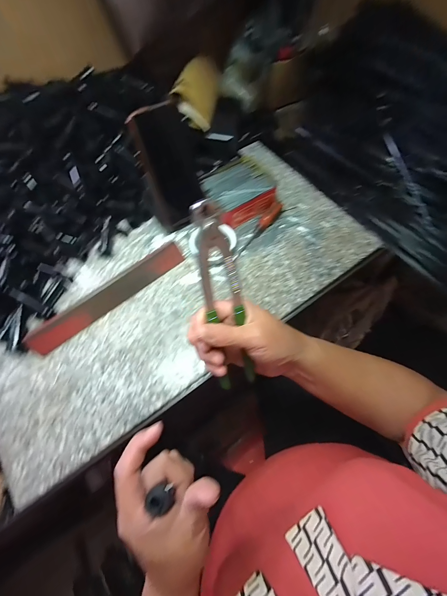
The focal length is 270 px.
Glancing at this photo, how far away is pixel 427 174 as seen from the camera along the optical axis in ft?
1.534

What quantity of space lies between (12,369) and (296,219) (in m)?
0.516

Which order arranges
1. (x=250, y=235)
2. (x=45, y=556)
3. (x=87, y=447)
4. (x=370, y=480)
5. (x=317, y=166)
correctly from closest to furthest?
(x=370, y=480), (x=87, y=447), (x=250, y=235), (x=317, y=166), (x=45, y=556)

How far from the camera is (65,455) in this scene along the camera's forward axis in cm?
33.6

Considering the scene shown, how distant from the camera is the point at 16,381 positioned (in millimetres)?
379

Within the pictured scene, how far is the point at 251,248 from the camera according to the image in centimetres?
46.8

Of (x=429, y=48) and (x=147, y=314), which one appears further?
(x=429, y=48)

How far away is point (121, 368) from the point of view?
0.382 metres

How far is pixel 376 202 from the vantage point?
0.512m

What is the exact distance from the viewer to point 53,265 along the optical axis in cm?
45.6

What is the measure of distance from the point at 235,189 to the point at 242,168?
57mm

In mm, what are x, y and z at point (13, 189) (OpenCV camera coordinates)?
(-347, -180, 445)

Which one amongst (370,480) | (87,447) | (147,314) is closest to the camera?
(370,480)

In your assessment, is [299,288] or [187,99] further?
[187,99]

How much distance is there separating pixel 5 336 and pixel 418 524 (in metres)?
0.520

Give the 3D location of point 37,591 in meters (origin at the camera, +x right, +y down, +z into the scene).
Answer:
(-0.627, 0.990, 0.906)

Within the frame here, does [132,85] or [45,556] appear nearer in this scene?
[132,85]

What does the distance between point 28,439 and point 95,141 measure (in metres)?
0.490

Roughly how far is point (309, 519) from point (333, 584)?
4.5 cm

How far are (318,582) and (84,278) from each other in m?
0.466

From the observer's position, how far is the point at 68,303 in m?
0.432

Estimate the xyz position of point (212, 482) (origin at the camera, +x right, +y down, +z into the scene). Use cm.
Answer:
(-0.8, 13.4, 19.5)

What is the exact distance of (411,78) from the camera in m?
0.503
